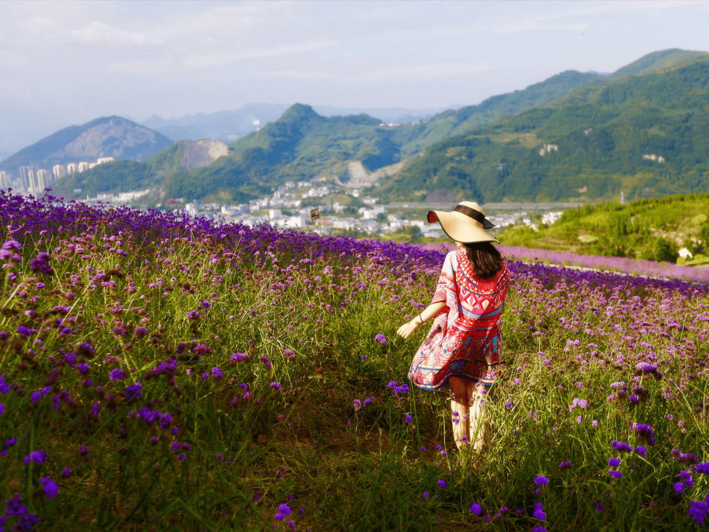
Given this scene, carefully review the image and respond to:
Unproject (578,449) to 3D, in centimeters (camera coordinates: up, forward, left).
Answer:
(-126, 279, -154)

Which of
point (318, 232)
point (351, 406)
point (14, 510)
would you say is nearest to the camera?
point (14, 510)

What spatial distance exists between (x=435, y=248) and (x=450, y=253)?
991 cm

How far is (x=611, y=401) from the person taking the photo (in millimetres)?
2824

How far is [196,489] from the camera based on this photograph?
1.92 m

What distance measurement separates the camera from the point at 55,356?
237cm

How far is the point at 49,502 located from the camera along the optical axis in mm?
1627

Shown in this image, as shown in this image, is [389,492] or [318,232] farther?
[318,232]

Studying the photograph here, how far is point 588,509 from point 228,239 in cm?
576

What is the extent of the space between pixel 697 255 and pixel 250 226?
21.5 metres

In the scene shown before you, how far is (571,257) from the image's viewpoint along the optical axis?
1723cm

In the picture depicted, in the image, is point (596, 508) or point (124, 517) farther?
point (596, 508)

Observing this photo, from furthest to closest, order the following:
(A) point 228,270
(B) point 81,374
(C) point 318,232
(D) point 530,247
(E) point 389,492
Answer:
(D) point 530,247 → (C) point 318,232 → (A) point 228,270 → (E) point 389,492 → (B) point 81,374

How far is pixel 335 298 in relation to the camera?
5177mm

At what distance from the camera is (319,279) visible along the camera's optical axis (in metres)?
4.90

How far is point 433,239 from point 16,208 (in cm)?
3002

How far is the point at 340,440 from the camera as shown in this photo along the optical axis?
339cm

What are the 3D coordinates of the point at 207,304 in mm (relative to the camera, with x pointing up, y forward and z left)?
(-280, 2982, 1050)

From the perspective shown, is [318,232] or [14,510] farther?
[318,232]

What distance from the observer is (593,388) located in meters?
3.67

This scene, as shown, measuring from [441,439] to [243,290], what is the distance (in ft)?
8.25

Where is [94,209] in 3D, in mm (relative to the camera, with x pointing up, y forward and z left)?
(892, 6669, 4116)

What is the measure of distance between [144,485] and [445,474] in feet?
5.76
